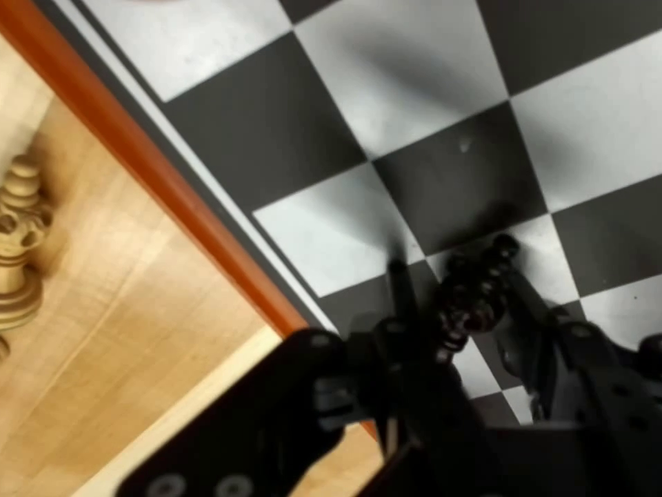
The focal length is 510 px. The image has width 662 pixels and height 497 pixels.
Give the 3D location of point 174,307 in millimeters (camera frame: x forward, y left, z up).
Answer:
(210, 63, -24)

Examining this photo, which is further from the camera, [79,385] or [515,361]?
[79,385]

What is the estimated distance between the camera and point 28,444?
0.297 m

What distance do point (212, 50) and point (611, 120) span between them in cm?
9.8

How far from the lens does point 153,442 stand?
284 mm

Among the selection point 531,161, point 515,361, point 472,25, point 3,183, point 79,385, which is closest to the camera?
point 472,25

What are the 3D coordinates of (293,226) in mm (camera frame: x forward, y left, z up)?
(153, 11, 7)

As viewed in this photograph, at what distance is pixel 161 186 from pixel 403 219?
76mm

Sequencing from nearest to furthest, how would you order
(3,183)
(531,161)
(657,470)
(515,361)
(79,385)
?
(657,470)
(531,161)
(515,361)
(3,183)
(79,385)

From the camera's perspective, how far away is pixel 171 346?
0.746 ft

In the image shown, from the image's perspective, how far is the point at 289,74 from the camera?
0.402 feet

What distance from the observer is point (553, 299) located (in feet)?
0.534

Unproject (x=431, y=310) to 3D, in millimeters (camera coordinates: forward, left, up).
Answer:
(163, -33, -20)

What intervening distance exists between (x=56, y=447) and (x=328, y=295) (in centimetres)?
22.0

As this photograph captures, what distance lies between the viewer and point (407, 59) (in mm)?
117

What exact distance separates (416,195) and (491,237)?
27 mm

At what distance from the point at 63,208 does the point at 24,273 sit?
0.110ft

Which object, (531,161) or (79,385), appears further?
(79,385)

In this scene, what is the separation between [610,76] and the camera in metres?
0.115

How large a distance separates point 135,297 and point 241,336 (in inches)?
1.76

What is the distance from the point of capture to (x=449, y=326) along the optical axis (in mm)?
154

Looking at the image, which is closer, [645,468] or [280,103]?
[645,468]

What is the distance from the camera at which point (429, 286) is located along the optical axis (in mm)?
164
